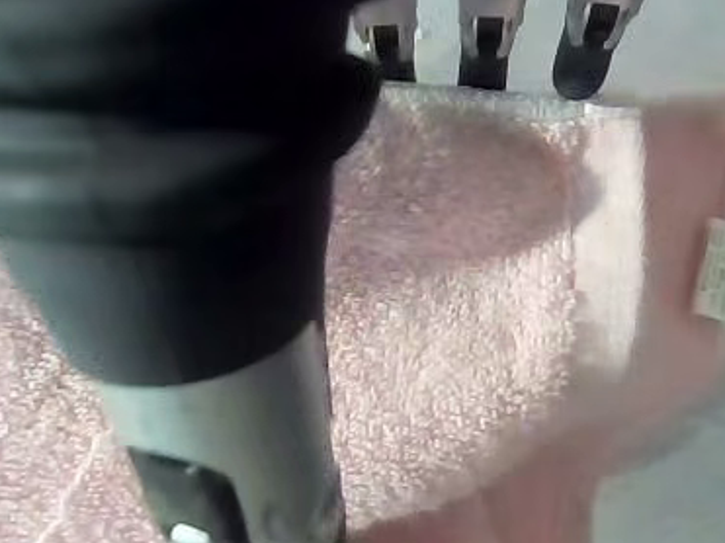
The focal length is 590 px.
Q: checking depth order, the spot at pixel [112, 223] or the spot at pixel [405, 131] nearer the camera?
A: Between the spot at pixel [112, 223] and the spot at pixel [405, 131], the lens is nearest to the spot at pixel [112, 223].
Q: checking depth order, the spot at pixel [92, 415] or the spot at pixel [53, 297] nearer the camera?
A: Between the spot at pixel [92, 415] and the spot at pixel [53, 297], the lens is nearest to the spot at pixel [53, 297].
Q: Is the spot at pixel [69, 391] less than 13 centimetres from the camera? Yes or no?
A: yes
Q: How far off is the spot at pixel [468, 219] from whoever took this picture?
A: The distance between the lens and the spot at pixel [468, 219] is 11.9 centimetres.
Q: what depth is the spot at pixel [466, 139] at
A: The z-distance from the camera to the spot at pixel [466, 139] is 11.0 centimetres.
